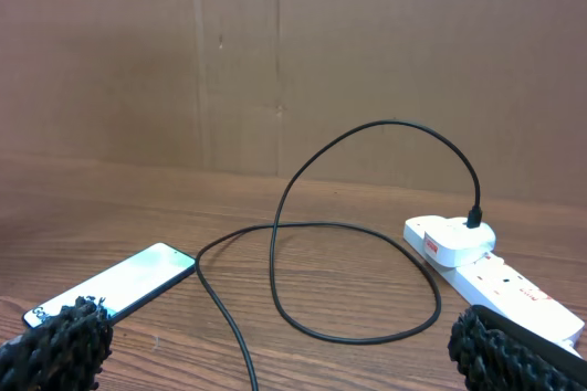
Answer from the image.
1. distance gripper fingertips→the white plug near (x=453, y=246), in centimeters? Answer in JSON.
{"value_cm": 32.0}
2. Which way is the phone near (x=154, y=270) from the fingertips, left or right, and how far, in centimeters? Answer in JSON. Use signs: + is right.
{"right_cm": -15.2}
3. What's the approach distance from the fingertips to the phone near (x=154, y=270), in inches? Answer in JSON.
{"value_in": 9.9}
